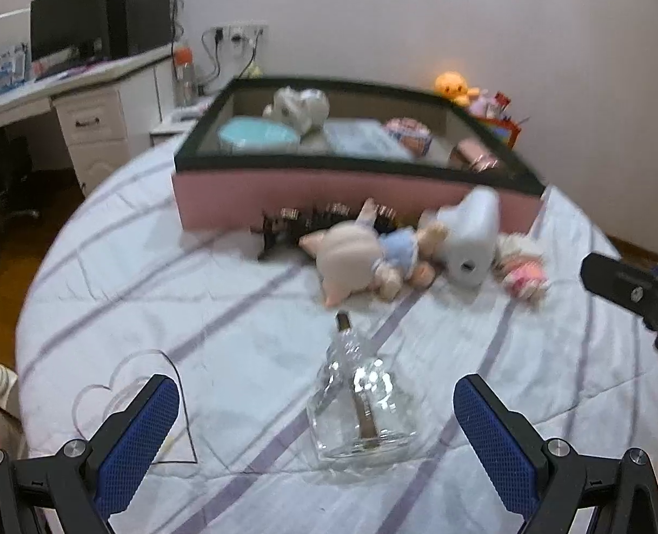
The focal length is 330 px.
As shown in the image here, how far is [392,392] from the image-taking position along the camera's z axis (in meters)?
0.138

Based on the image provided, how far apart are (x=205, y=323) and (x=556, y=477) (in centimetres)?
16.8

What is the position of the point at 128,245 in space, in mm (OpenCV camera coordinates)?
(-140, -17, 204)

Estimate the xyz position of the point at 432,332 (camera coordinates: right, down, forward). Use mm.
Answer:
(59, 37, 181)

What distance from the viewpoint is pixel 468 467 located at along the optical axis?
123mm

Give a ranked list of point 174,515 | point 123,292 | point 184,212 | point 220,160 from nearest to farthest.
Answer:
1. point 174,515
2. point 123,292
3. point 220,160
4. point 184,212

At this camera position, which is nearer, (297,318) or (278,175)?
(297,318)

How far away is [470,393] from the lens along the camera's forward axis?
0.313 ft

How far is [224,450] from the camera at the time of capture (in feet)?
0.399

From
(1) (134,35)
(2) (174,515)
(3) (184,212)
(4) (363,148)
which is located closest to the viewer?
(2) (174,515)

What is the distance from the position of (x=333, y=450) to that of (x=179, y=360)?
0.283ft

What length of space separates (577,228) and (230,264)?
13.83 inches

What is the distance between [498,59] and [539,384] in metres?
1.480

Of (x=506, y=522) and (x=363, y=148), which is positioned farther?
(x=363, y=148)

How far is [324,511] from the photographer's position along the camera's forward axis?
10.7 centimetres

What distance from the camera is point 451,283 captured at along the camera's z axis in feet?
0.698

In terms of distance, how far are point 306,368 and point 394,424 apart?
51 mm

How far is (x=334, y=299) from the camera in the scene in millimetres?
189

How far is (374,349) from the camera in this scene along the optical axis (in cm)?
16.9

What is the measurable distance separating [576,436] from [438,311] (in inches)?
4.67

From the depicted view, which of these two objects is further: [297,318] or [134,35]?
[134,35]

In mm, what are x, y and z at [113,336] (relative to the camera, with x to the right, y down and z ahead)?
(-118, 37, 152)

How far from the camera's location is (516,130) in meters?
1.110
